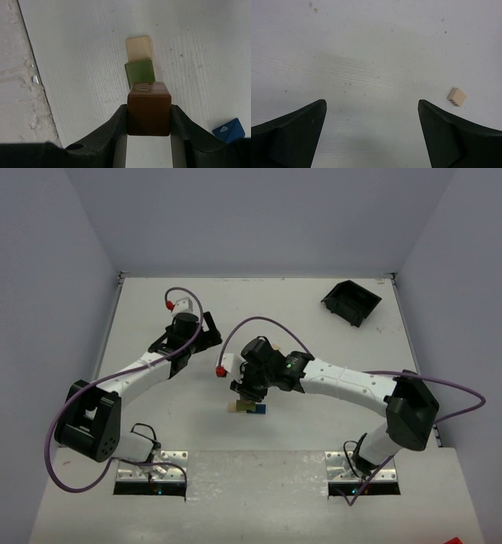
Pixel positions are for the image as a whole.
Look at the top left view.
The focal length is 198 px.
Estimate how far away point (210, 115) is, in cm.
27.0
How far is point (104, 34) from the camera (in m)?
0.245
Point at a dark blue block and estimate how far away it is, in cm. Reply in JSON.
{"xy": [228, 129], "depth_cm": 26.1}
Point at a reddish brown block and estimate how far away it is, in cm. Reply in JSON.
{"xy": [148, 109], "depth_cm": 13.3}
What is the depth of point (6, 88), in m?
0.247
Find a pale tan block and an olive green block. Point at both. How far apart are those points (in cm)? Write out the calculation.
Pale tan block: pixel (138, 47), depth ≈ 23.8 cm
Olive green block: pixel (140, 72), depth ≈ 21.2 cm
Offset across the image ≈ 3.1 cm
Depth offset = 23.8 - 21.2 = 2.6 cm
Total distance = √(offset across the image² + depth offset²) = √(3.1² + 2.6²) = 4.0 cm
